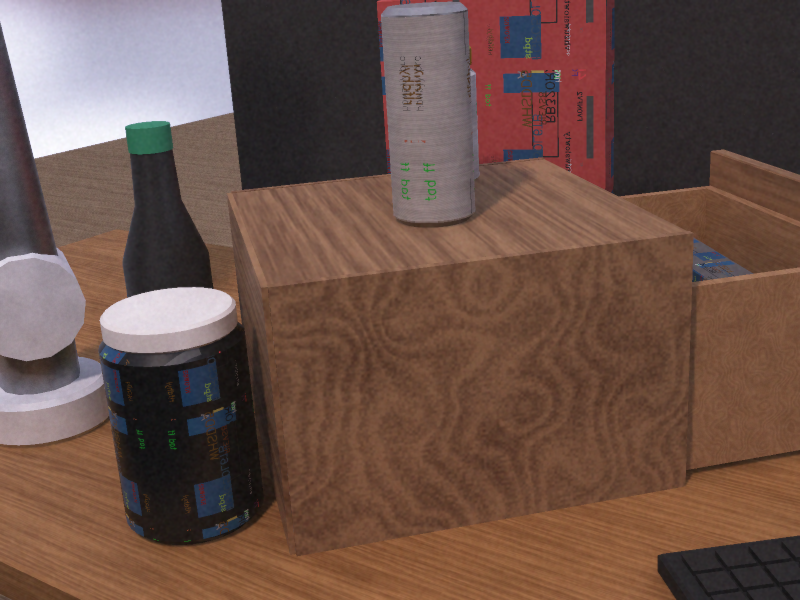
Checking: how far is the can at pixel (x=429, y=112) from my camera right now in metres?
About 0.630 m
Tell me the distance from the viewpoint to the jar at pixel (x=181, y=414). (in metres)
About 0.601 m
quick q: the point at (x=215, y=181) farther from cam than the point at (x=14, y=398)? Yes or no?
Yes
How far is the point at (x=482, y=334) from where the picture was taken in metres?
About 0.599 m
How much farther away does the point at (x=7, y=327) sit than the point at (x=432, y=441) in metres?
About 0.133 m
